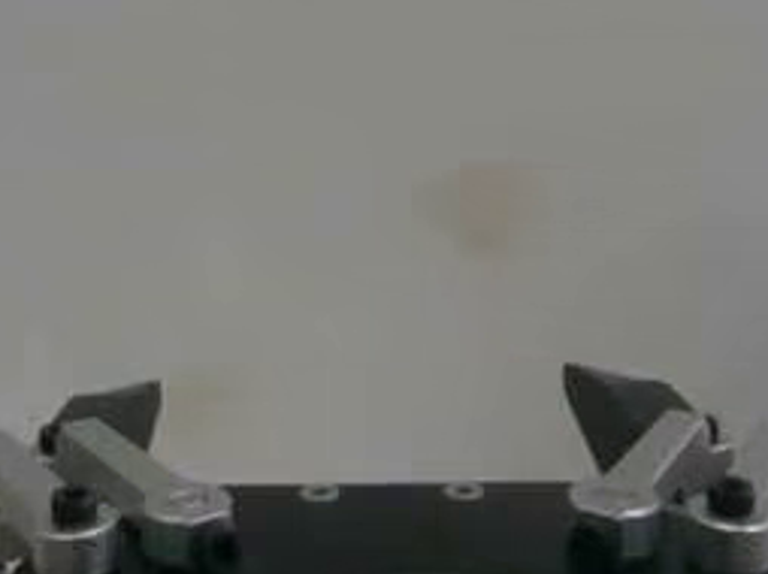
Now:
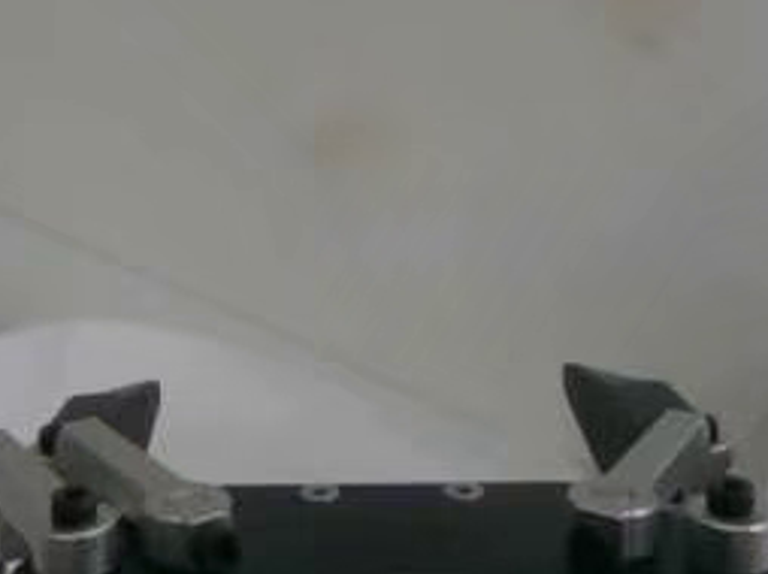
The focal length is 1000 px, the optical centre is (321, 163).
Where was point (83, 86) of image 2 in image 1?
out of view
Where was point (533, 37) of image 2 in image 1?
[367, 258]
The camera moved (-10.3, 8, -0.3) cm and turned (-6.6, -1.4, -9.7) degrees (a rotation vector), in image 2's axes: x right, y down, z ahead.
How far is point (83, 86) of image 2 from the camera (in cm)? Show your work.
Match in image 1: out of view, so can't triangulate
Depth ~ 66.5 cm
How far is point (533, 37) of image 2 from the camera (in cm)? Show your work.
Match in image 1: (367, 258)
Lens distortion: small
Without the rotation = (367, 258) rotated by (6.6, 1.4, 9.7) degrees = (384, 152)
Disparity in x = 384 - 533 = -149 px
Pixels from centre = 384 - 321 = 63 px
Depth = (focal length * move right - pixels from centre * move ahead) / disparity = (1000 * (-10.3) - 63 * (-0.3)) / (-149) = (-10300 - (-18.9)) / (-149) = -10281.1 / (-149) = 69.0 cm
